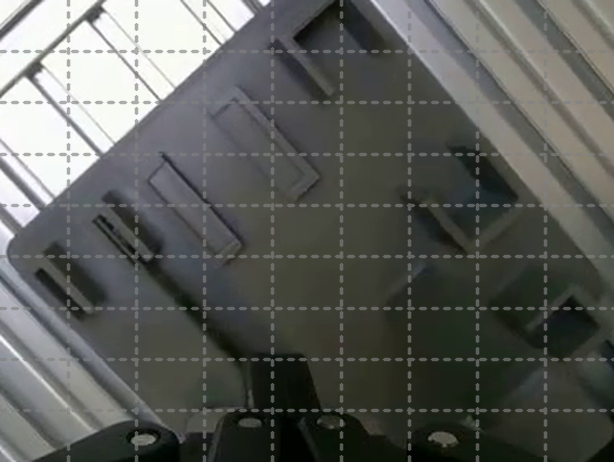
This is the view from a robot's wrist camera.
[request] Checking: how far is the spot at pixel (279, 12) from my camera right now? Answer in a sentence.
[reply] From where the picture was taken, the spot at pixel (279, 12) is about 300 mm away.
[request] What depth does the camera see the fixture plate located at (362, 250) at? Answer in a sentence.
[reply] Measured from the camera, the fixture plate located at (362, 250) is 322 mm away.
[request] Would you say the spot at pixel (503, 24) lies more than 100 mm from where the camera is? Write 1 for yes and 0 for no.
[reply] 1
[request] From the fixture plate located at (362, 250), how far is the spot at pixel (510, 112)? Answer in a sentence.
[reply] distance from the fixture plate located at (362, 250) to the spot at pixel (510, 112) is roughly 99 mm
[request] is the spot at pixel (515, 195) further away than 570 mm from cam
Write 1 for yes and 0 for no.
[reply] 0
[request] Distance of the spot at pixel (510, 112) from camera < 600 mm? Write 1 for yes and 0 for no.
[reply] 1
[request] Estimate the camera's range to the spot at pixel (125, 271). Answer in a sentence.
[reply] The estimated depth of the spot at pixel (125, 271) from the camera is 308 mm.
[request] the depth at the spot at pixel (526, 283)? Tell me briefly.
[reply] The spot at pixel (526, 283) sits 326 mm from the camera.
